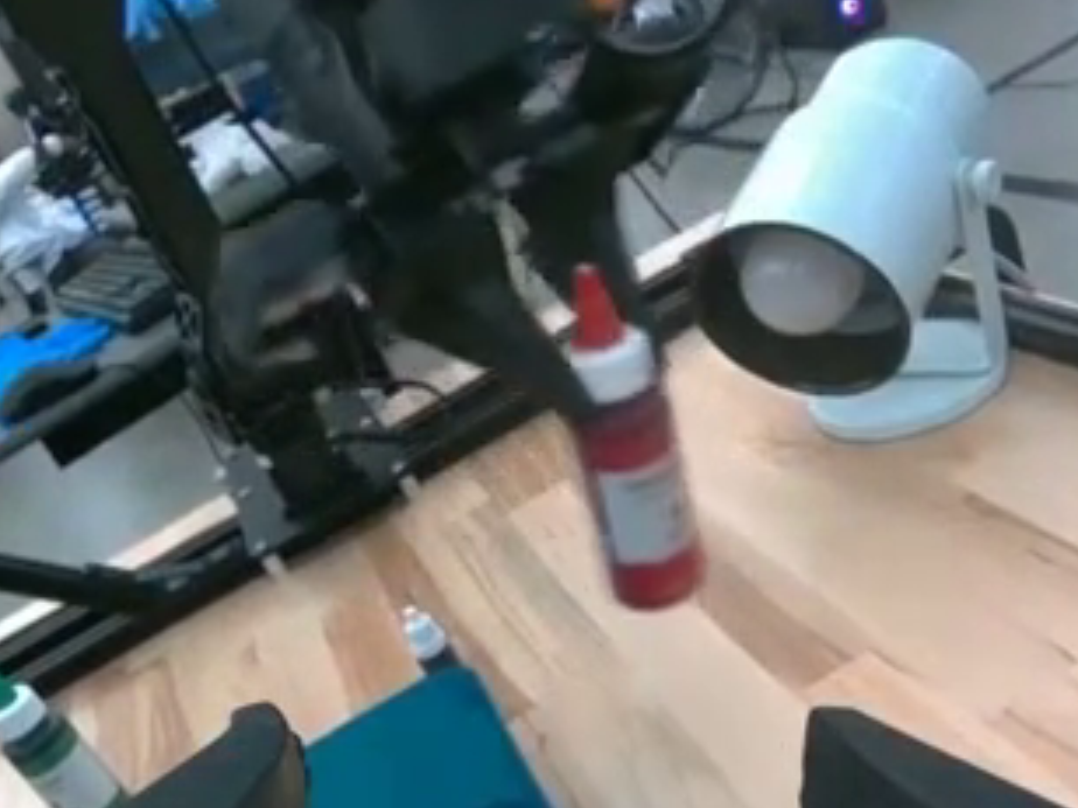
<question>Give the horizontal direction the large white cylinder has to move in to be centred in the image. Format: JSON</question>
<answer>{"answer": "left"}</answer>
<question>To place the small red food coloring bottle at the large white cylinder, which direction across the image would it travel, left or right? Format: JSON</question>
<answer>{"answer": "right"}</answer>
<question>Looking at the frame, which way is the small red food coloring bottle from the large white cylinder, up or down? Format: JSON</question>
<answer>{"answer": "down"}</answer>
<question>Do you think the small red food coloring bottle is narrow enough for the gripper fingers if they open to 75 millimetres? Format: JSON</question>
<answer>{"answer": true}</answer>
